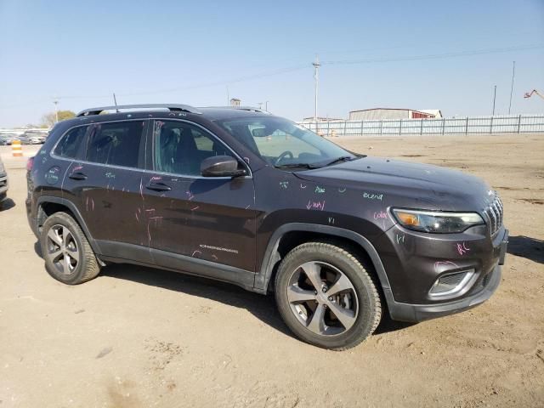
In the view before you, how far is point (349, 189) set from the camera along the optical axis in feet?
10.1

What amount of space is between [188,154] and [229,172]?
0.65 metres

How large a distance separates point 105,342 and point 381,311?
2.19 metres

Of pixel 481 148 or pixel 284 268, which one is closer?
pixel 284 268

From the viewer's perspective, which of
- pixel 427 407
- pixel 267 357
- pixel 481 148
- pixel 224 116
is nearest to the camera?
pixel 427 407

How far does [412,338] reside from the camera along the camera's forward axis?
3396 millimetres

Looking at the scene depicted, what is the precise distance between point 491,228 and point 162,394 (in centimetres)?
253

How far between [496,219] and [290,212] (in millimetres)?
1562

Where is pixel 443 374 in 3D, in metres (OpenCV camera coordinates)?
(1.16, 1.15, 2.92)

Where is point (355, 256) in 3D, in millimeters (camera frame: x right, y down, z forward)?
(604, 377, 3113)

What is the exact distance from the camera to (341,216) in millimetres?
3029

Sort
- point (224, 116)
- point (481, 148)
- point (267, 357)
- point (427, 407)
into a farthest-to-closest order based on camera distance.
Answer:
1. point (481, 148)
2. point (224, 116)
3. point (267, 357)
4. point (427, 407)

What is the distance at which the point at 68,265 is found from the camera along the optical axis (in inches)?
185

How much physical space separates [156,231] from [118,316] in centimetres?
85

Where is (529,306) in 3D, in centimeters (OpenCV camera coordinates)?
(225, 90, 378)

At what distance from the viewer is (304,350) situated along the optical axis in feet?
10.7

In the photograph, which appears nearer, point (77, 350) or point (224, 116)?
point (77, 350)

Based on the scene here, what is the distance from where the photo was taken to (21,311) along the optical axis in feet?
13.5

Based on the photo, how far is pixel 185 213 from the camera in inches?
146

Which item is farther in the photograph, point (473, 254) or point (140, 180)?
point (140, 180)

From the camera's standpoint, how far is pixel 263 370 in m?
3.05

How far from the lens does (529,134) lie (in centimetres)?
3709

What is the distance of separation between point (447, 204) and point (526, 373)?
123cm
